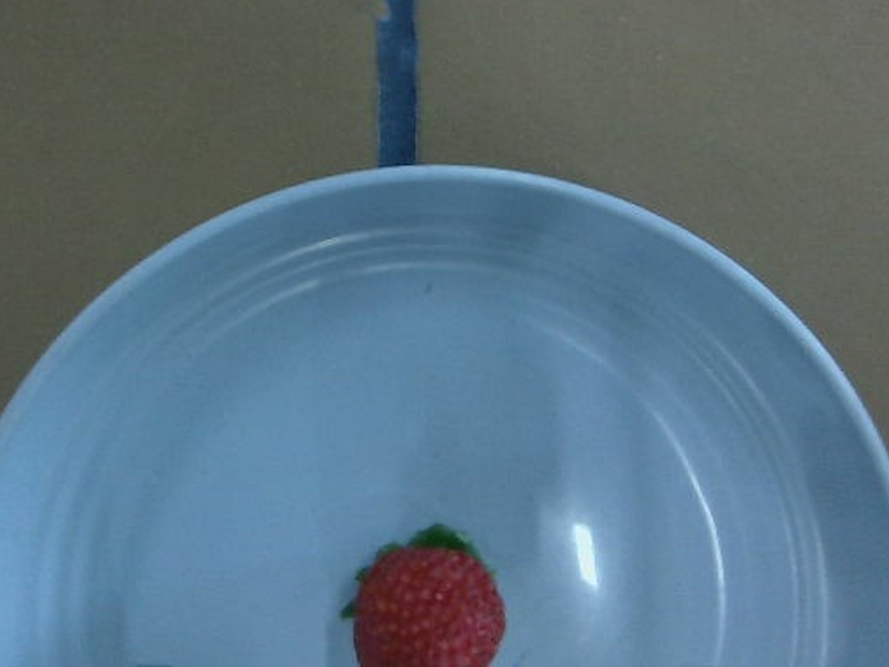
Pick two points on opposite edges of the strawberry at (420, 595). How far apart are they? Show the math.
Actual span ≈ 3.3 cm
Edge pixels: (354, 595), (500, 595)
Span in pixels = 500 − 354 = 146 px
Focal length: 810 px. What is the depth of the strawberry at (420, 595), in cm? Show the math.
Distance from the camera = focal length × actual span ÷ span in pixels = 810 × 3.3 ÷ 146 = 18.3 cm
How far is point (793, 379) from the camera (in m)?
0.170
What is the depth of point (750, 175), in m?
0.189
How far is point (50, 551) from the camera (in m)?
0.171
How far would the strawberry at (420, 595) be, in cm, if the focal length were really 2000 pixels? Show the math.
Distance from the camera = focal length × actual span ÷ span in pixels = 2000 × 3.3 ÷ 146 = 45.2 cm
